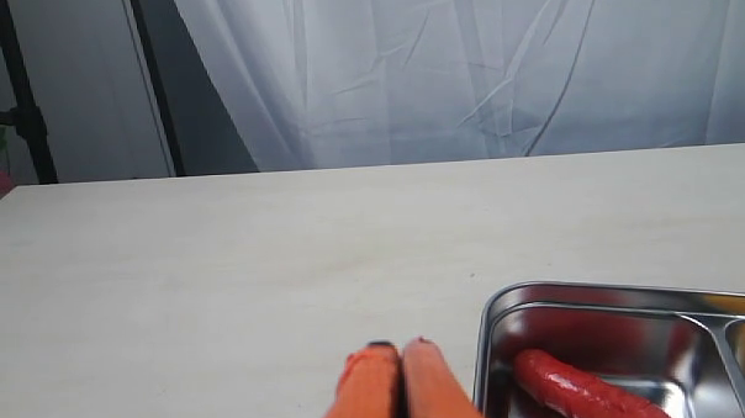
Q1. The gripper must shift which way to line up with the sausage @ 609,411, left or right? Tell me briefly.
A1. right

Q2. I want to know how far the sausage @ 609,411 is from the camera. A rough figure will do. Tell me briefly.
A2. The depth is 0.34 meters.

Q3. How far do you have to raise or lower the gripper, in its own frame, to point straight at the sausage @ 609,411? A rough figure will do. Tell me briefly.
A3. Roughly 0.14 meters down.

